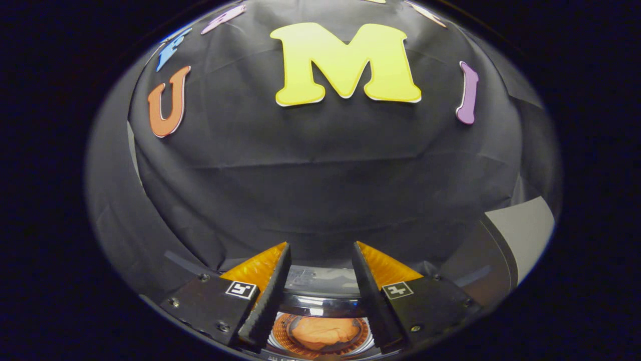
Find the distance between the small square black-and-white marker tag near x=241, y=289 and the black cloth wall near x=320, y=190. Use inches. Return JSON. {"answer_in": 17.5}
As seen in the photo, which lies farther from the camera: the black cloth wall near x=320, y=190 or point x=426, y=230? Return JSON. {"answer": "point x=426, y=230"}
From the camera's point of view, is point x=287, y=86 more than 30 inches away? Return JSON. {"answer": false}
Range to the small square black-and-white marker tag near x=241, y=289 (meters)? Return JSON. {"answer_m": 0.060}
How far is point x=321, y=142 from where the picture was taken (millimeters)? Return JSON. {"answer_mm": 408}
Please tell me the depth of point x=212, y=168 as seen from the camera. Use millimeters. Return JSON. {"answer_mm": 465}
